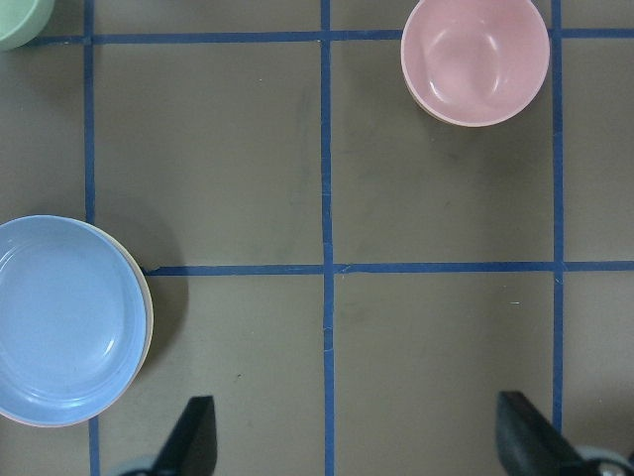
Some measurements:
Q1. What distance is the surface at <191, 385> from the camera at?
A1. 0.478 metres

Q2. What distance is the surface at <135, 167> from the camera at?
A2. 0.474 metres

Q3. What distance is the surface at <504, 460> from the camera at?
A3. 0.141 metres

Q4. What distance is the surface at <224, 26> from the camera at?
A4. 0.471 metres

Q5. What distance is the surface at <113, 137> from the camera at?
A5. 0.474 metres

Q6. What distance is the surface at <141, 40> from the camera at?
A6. 0.471 metres

